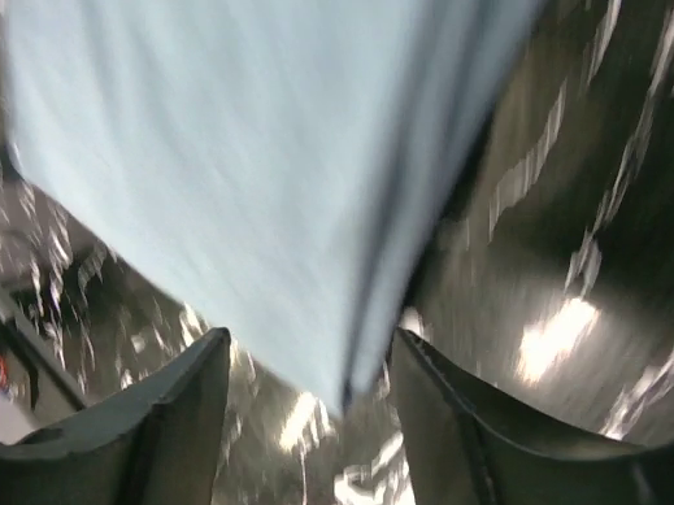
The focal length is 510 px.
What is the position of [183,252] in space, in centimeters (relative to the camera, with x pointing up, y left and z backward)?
(0.0, 7.0, -23.0)

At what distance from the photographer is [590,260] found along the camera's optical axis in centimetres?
16.0

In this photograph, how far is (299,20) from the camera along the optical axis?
0.162 meters

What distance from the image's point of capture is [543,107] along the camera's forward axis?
15.6 cm

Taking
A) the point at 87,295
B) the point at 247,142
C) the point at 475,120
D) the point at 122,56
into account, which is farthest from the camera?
the point at 87,295

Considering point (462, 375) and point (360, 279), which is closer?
point (462, 375)

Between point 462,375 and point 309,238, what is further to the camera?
point 309,238

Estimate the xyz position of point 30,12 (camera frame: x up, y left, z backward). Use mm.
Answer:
(119, 152, -249)

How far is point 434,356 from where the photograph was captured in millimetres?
119

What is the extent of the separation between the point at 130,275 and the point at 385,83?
24.5 centimetres

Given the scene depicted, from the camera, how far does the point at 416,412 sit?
117mm

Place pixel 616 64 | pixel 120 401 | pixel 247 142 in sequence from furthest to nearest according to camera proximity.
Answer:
pixel 247 142
pixel 616 64
pixel 120 401

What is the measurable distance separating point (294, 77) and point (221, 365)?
0.315 ft

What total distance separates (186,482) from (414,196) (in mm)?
108

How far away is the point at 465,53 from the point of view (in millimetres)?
147

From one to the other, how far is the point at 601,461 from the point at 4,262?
0.546 m

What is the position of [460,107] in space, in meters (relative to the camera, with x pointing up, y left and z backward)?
(0.044, -0.038, -0.159)

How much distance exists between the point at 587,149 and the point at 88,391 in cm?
43.3

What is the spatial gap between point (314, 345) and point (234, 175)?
0.074 metres

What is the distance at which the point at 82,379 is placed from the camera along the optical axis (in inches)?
17.06

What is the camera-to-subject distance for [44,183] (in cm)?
29.1

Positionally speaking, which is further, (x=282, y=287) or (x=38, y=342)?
(x=38, y=342)

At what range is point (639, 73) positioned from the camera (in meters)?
0.140
